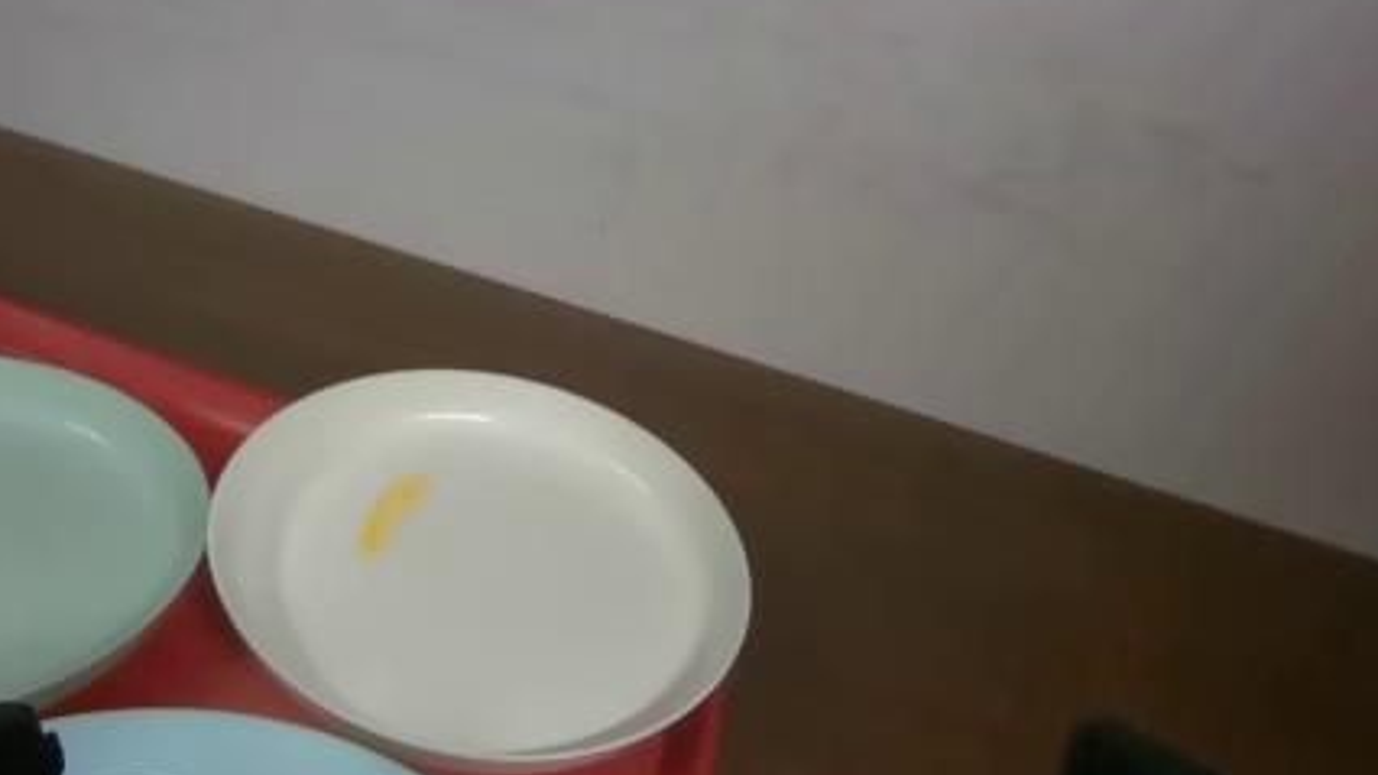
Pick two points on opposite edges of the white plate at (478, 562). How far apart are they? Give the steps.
Physical span: about 18.6 cm
Opposite edges: (212, 570), (747, 570)
Apparent span = 747 - 212 = 535 px
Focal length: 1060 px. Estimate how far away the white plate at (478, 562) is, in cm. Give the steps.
Depth = focal length * physical span / apparent span = 1060 * 18.6 / 535 = 36.9 cm
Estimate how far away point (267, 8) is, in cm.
61.2
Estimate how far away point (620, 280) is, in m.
0.64
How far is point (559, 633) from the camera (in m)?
0.36
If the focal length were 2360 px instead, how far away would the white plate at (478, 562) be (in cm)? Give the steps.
Depth = focal length * physical span / apparent span = 2360 * 18.6 / 535 = 82.0 cm
